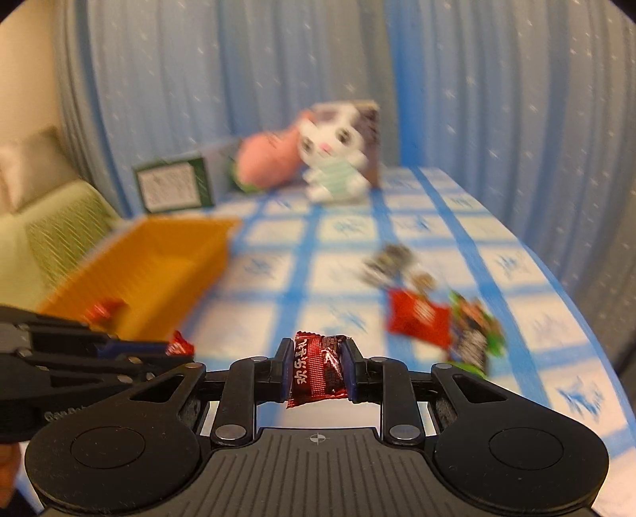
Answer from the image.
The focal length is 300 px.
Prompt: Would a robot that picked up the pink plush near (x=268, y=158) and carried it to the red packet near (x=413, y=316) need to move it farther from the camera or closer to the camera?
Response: closer

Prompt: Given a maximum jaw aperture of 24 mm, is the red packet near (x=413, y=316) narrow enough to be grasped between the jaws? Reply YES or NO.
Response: NO

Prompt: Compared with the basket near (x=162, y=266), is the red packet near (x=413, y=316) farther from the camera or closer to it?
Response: closer

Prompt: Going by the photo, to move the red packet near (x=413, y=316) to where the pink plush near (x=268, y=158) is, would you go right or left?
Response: left

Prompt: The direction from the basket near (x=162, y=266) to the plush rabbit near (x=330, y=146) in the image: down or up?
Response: up

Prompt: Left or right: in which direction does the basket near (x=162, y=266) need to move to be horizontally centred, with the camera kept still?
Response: right

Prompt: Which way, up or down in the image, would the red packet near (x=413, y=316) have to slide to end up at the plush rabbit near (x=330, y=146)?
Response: up

